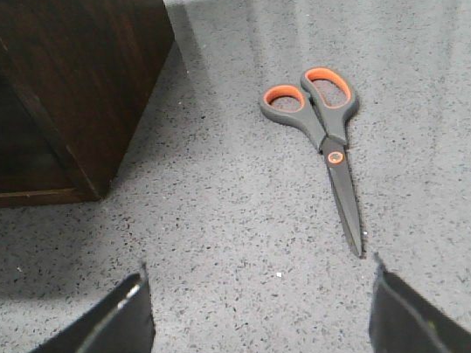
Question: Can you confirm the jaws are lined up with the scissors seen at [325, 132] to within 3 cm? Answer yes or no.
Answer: no

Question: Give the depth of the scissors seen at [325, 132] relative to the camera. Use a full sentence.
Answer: In camera coordinates, the scissors seen at [325, 132] has a depth of 33.1 cm.

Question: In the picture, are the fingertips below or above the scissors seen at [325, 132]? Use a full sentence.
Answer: In the picture, the fingertips are below the scissors seen at [325, 132].

